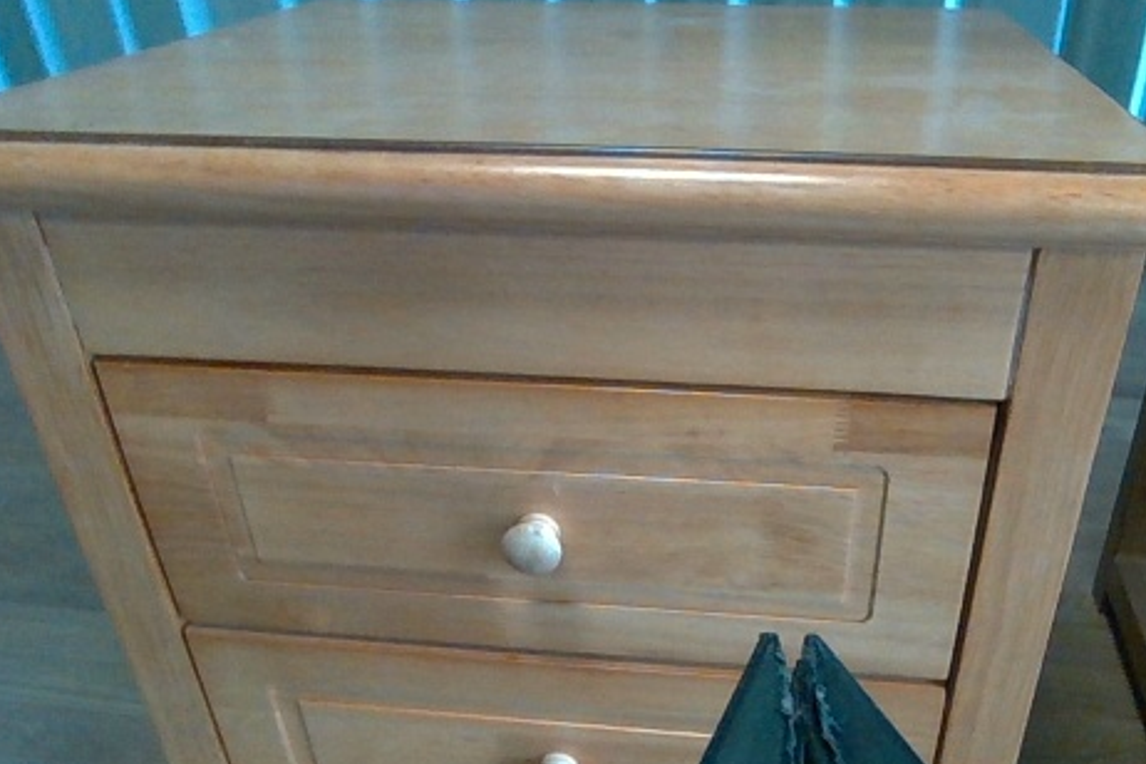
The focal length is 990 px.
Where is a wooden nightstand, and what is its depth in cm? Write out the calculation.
Position in the image: (489, 363)
Edge pixels: (60, 485), (1115, 366)
Apparent size = √((1115 - 60)² + (485 - 366)²) = 1062 px
Physical size ≈ 45.4 cm
Distance from the camera = focal length · physical size / apparent size = 990 · 45.4 / 1062 = 42.3 cm
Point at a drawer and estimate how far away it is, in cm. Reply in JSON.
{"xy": [350, 735], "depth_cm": 52.2}
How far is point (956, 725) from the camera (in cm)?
47.3
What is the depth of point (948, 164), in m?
0.328
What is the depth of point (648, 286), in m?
0.364
